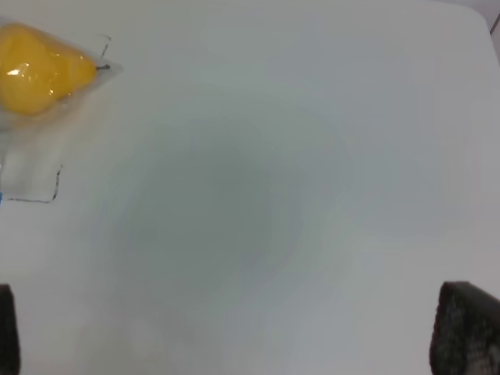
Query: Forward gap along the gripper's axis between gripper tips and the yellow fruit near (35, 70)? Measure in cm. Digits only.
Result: 38.8
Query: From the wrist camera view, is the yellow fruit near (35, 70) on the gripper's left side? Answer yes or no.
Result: Yes
